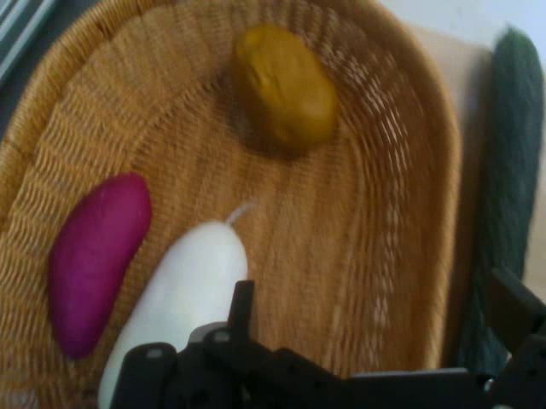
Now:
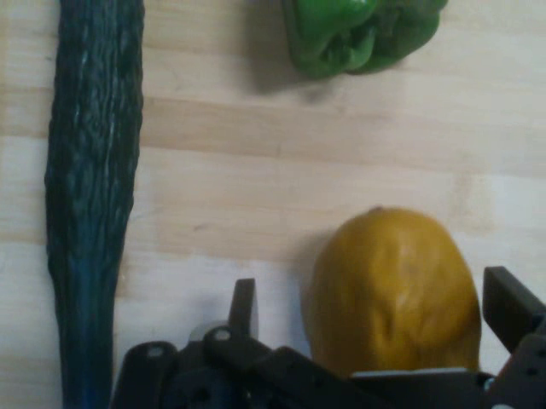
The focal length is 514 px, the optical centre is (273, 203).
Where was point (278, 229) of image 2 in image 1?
out of view
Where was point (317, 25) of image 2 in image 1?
out of view
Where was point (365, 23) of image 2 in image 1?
out of view
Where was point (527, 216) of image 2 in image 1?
out of view
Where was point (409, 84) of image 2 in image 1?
out of view
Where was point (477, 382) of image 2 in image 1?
on the gripper
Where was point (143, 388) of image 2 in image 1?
on the gripper
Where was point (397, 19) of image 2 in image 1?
out of view
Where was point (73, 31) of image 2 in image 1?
[491, 259]
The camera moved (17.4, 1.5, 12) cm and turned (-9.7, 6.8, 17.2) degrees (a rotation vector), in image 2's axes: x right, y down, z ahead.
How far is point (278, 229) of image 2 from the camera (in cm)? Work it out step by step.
In image 1: out of view, so can't triangulate
Depth by eye ≈ 23.5 cm
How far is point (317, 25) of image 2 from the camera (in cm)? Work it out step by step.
In image 1: out of view, so can't triangulate
Depth by eye ≈ 20.1 cm
